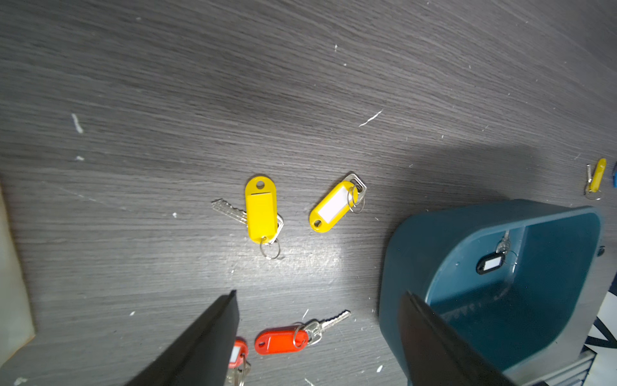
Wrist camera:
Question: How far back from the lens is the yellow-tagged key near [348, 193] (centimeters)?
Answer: 17.8 cm

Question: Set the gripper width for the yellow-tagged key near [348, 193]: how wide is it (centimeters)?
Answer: 2.2 cm

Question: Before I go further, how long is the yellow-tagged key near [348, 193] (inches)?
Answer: 2.2 in

